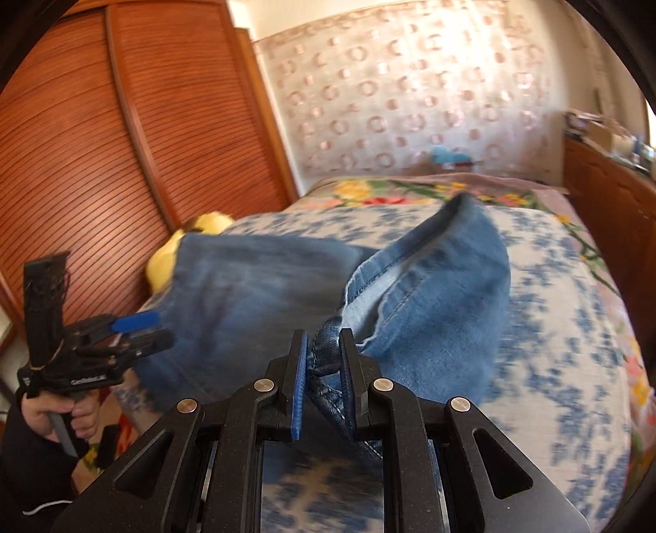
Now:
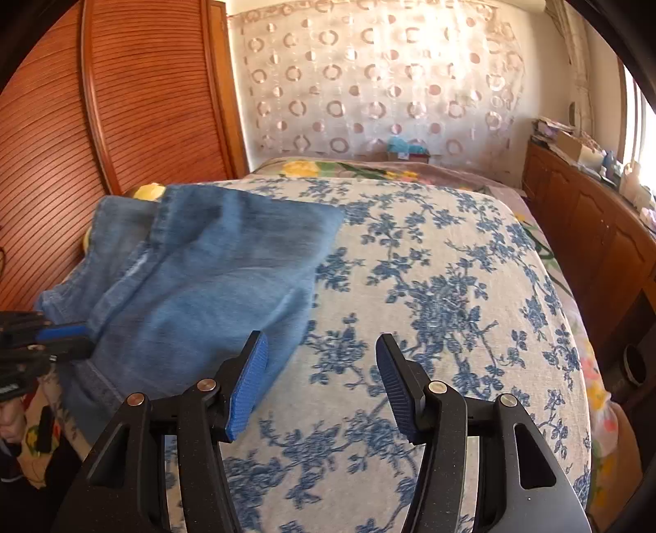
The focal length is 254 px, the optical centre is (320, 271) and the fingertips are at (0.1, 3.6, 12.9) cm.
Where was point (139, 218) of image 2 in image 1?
[228, 253]
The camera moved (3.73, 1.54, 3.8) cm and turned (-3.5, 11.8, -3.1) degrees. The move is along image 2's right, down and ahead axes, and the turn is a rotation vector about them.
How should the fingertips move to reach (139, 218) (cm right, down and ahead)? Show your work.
Same point in image 1: (228, 253)
Lens distortion: too large to triangulate
Depth ≈ 23.6 cm
Right of the camera ≈ -21.3 cm
Down from the camera ≈ -6.3 cm
Offset = (right, down, depth) - fingertips = (-21.3, -6.3, 23.6) - (0.1, 3.6, 12.9) = (-21.4, -9.9, 10.7) cm
Would the fingertips close on that exact spot? no
